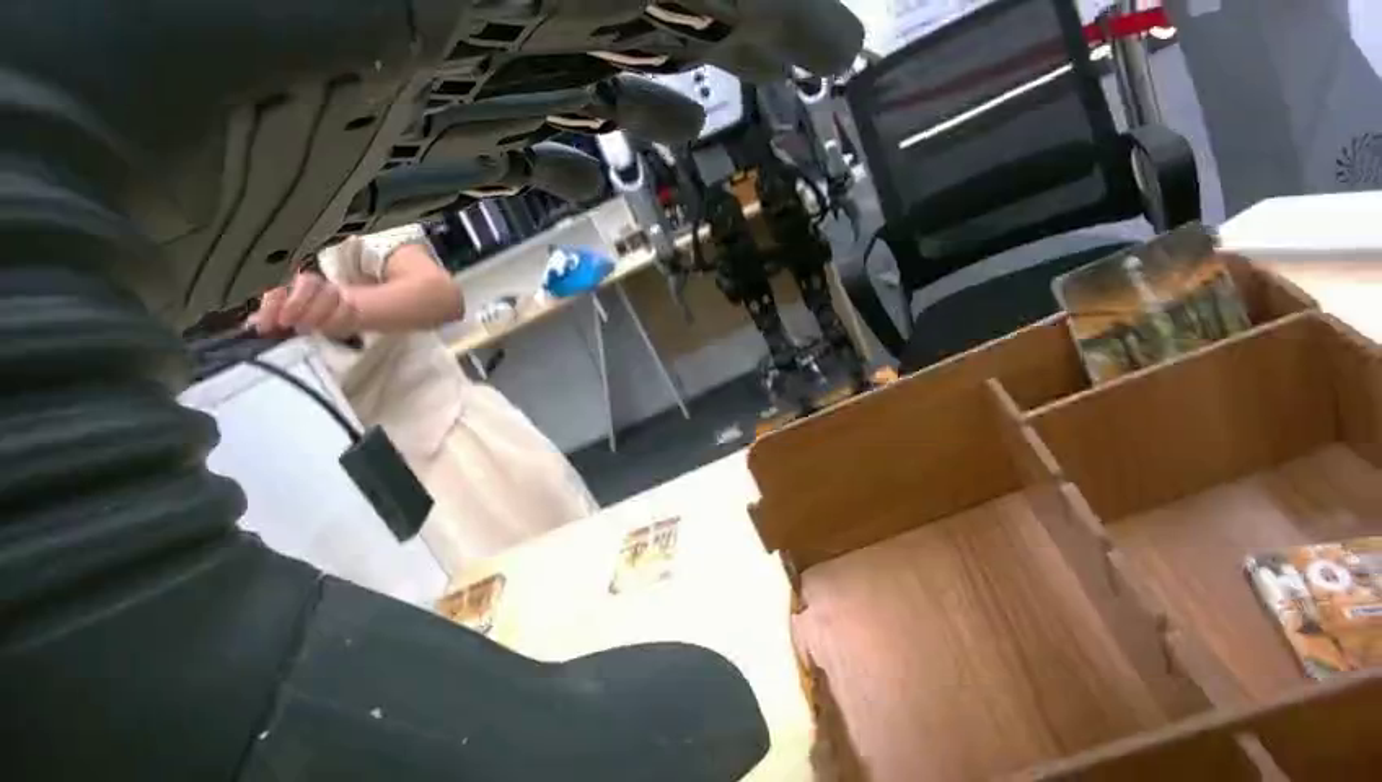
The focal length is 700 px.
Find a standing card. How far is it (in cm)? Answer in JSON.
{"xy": [1148, 303], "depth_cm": 25.2}
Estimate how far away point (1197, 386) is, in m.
0.235
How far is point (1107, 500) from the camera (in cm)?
25.3
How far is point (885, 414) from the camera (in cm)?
27.4
